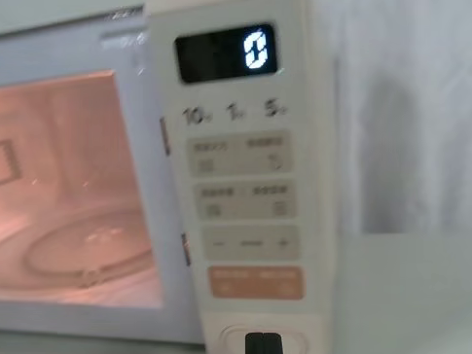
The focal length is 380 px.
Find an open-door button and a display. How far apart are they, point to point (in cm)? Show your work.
Open-door button: pixel (294, 346), depth ≈ 24.2 cm
Display: pixel (226, 53), depth ≈ 18.9 cm
Offset across the image ≈ 16.9 cm
Depth offset = 24.2 - 18.9 = 5.3 cm
Distance = √(offset across the image² + depth offset²) = √(16.9² + 5.3²) = 17.7 cm
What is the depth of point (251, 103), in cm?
19.5
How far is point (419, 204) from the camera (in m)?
0.54
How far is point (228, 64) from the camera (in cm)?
19.1
